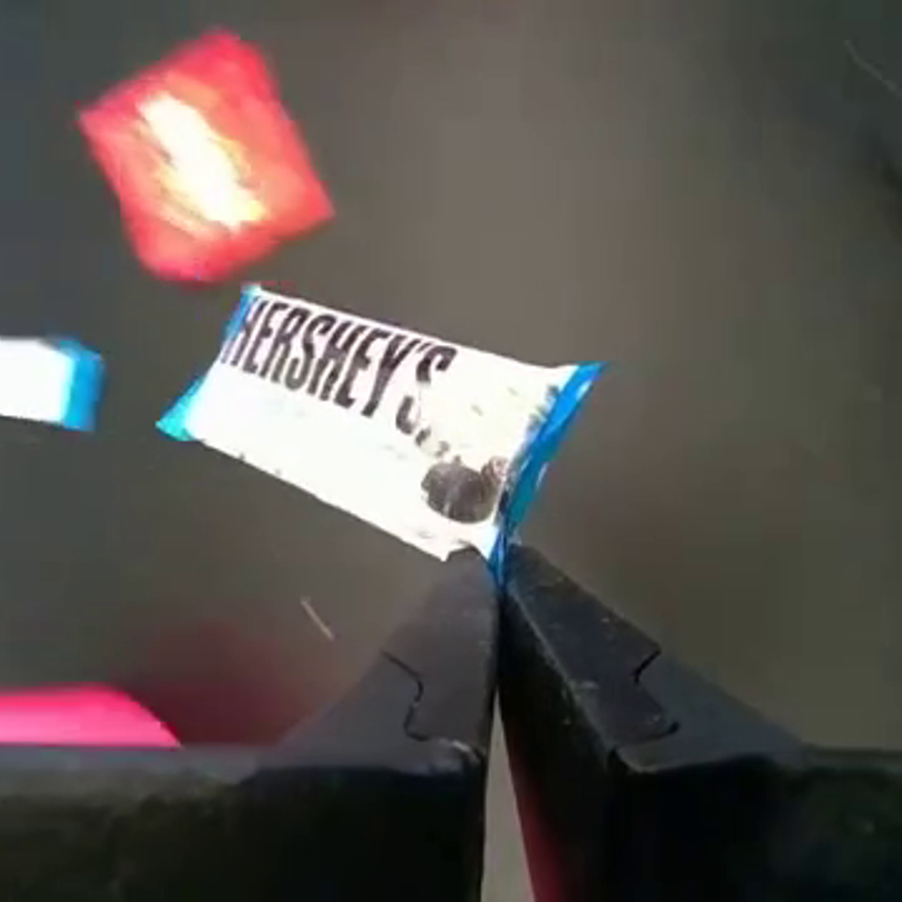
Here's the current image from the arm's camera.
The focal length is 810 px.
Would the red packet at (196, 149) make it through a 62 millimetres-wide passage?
no
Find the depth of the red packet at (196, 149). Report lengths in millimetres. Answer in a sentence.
I'd say 345 millimetres.
